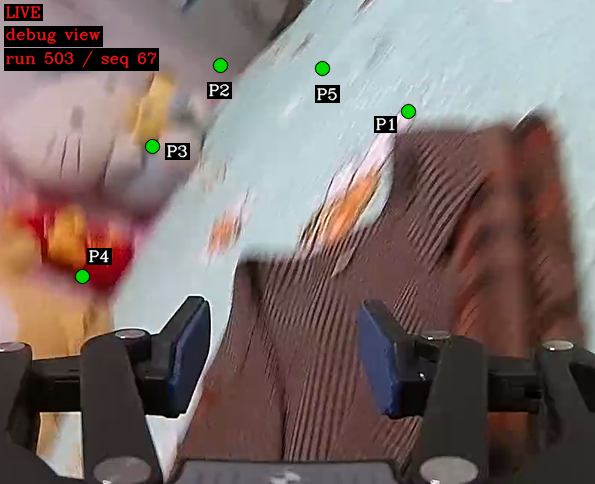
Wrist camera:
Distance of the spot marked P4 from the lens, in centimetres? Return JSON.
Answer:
{"result_cm": 132}
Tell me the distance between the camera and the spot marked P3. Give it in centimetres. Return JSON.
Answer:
{"result_cm": 145}
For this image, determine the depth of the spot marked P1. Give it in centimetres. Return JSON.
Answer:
{"result_cm": 46}
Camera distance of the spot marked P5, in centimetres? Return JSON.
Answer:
{"result_cm": 84}
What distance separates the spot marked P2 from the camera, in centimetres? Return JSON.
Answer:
{"result_cm": 270}
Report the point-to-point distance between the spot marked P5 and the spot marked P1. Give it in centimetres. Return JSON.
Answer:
{"result_cm": 42}
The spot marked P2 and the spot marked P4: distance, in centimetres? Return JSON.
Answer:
{"result_cm": 170}
